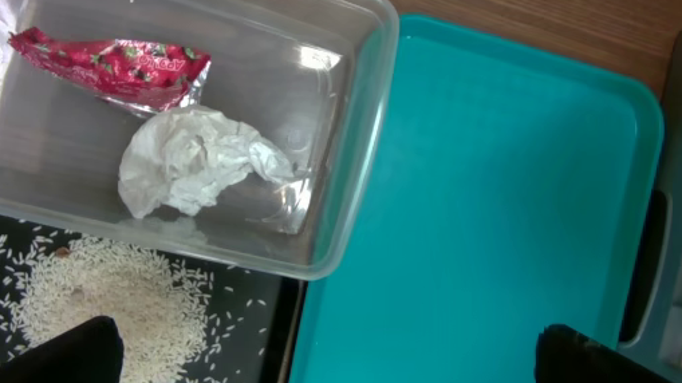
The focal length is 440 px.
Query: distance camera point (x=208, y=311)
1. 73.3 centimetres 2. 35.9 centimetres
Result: 2. 35.9 centimetres
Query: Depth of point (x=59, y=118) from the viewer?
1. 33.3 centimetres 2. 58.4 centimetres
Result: 1. 33.3 centimetres
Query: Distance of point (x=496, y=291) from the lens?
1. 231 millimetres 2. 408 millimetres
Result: 2. 408 millimetres
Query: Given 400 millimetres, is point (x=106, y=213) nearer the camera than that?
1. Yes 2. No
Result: 1. Yes
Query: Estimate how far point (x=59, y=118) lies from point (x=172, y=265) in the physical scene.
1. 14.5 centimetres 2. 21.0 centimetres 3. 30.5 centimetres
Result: 1. 14.5 centimetres
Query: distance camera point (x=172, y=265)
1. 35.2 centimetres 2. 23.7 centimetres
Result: 1. 35.2 centimetres
